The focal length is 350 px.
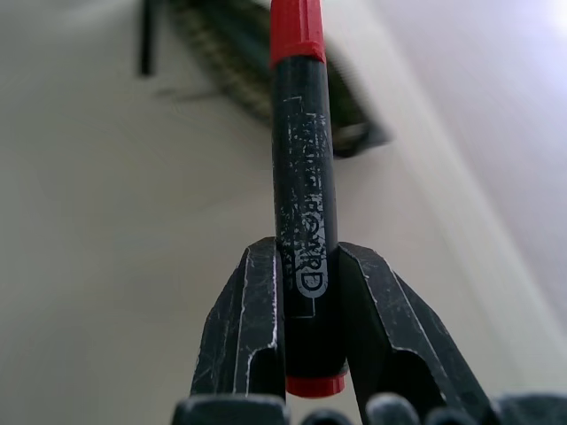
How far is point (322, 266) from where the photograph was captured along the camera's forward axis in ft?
0.28

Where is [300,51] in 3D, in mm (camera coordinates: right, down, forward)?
(6, -47, 102)

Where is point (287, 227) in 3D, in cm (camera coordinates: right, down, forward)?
(0.2, 0.4, 9.0)

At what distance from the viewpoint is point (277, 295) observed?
0.223 feet

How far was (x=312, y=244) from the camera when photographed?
8.7 cm

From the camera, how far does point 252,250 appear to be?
0.09 m

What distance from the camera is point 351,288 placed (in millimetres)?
79

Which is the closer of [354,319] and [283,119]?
[354,319]

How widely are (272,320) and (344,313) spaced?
0.093 ft

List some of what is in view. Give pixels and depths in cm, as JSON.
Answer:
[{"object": "red cap", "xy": [298, 27], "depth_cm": 10.4}]

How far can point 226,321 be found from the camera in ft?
0.21

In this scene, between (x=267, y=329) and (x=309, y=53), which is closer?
(x=267, y=329)

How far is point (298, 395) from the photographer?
3.25 inches

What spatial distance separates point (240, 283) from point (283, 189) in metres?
0.03

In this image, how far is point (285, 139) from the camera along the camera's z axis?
0.319ft

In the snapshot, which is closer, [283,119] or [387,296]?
[387,296]
